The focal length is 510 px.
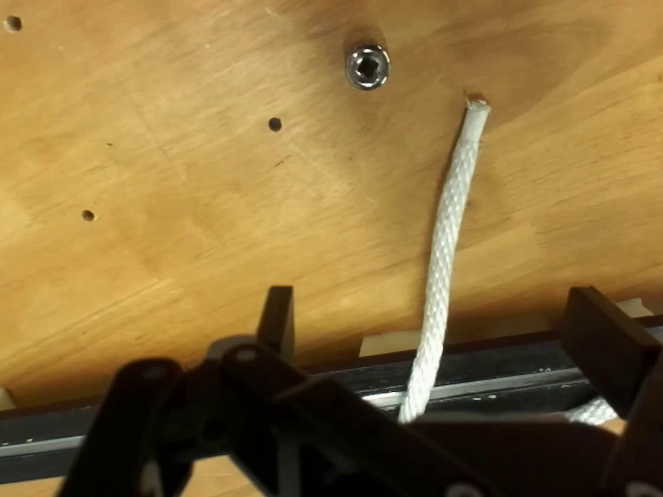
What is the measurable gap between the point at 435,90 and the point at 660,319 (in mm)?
224

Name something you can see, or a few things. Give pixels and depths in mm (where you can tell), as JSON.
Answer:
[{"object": "small metal socket", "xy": [368, 67], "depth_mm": 314}, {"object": "bar", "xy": [501, 362], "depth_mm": 366}, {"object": "rope", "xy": [444, 241]}]

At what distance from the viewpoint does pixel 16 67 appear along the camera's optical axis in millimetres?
344

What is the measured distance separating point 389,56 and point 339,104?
1.77 inches

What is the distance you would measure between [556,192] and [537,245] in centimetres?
4.3

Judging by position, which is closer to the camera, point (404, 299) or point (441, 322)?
point (441, 322)

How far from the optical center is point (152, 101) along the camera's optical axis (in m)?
0.350

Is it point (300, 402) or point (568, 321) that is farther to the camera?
point (568, 321)

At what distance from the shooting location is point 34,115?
357 mm

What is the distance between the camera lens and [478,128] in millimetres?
344

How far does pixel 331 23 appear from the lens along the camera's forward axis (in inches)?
12.82

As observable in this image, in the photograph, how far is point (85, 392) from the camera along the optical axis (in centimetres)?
46.3

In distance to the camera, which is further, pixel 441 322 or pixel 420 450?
pixel 441 322

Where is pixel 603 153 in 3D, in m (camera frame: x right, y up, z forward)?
(0.191, 0.067, 0.354)

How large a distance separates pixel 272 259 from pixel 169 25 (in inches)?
7.02

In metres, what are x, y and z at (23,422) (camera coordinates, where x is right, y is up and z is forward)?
(-0.243, -0.137, 0.402)

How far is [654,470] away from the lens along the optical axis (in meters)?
0.072

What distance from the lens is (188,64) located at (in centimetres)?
33.9
